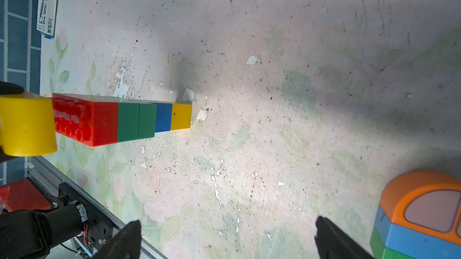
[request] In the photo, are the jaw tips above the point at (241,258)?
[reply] yes
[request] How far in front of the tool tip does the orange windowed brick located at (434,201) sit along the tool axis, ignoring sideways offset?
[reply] 1.2 inches
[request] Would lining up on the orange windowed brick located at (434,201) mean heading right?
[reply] yes
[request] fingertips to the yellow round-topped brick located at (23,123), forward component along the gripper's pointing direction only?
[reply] 1.3 inches
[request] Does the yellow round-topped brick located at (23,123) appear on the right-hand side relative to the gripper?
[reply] no
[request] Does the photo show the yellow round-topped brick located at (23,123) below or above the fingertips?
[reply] above
